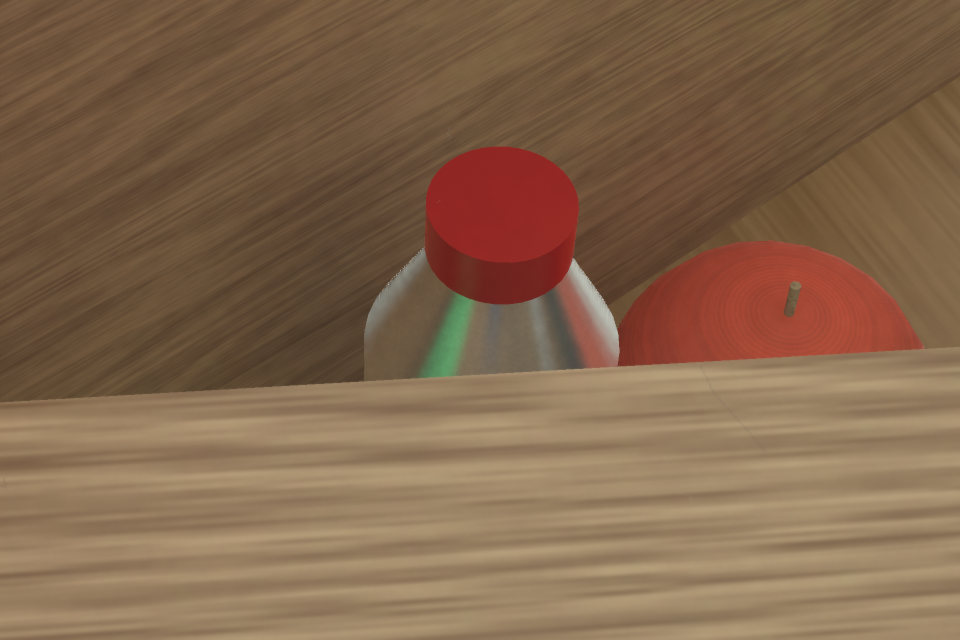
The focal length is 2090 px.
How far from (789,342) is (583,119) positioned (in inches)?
2.93

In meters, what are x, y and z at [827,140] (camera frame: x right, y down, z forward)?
(0.101, -0.052, 0.608)

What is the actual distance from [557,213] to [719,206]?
18.9cm

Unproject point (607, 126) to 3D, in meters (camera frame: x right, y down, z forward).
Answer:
(0.031, -0.048, 0.515)

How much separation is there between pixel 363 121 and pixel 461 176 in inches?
1.55

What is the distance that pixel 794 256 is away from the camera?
19.80 inches

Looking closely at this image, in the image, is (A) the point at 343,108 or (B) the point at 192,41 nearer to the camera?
(B) the point at 192,41

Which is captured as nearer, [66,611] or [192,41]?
[66,611]

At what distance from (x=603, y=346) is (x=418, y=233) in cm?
7.1

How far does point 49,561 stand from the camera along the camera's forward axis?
21.3cm

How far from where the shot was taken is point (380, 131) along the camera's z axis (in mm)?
450

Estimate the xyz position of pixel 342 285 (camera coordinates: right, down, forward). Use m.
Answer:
(-0.032, -0.008, 0.481)

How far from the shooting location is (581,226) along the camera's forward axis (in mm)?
541

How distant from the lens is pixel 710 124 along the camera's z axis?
21.72 inches

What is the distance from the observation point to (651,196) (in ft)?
1.825

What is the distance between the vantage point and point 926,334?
0.581 metres

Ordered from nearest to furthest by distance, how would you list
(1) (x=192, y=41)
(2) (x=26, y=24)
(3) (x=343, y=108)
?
(2) (x=26, y=24)
(1) (x=192, y=41)
(3) (x=343, y=108)

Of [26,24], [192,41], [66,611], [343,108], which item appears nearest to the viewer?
[66,611]

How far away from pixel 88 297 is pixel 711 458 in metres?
0.222

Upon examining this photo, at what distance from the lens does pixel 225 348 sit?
1.526 ft

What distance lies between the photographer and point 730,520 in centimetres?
21.9

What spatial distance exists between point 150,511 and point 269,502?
1.2cm

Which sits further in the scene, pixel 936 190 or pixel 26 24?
pixel 936 190
